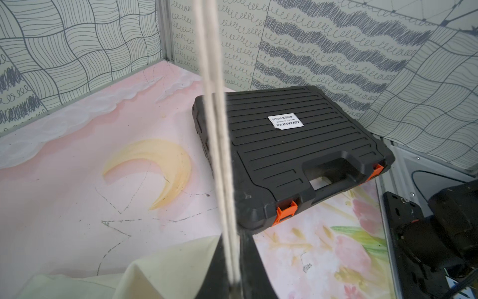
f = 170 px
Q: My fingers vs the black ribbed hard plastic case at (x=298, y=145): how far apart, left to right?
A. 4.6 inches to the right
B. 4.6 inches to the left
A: A.
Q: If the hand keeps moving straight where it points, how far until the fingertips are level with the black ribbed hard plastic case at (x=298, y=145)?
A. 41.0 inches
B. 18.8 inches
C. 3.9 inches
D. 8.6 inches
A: D.
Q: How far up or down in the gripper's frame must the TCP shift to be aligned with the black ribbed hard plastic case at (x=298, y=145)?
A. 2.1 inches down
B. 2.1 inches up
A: A.
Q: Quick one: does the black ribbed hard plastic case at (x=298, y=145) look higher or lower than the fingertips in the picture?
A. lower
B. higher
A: B.
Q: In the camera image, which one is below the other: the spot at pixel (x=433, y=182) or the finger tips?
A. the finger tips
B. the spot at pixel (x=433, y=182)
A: A.
